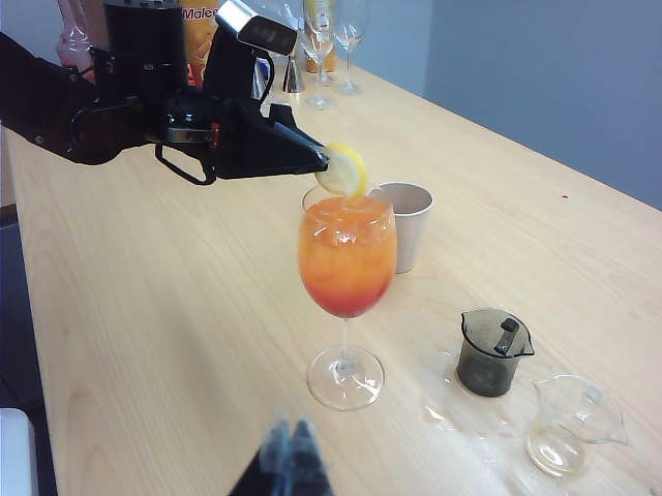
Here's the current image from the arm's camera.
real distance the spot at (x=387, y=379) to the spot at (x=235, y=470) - 15.8 centimetres
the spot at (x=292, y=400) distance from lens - 43.7 centimetres
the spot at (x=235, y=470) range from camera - 38.5 centimetres
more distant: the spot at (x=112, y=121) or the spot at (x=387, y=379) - The spot at (x=387, y=379)
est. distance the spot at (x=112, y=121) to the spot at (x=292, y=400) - 28.3 centimetres
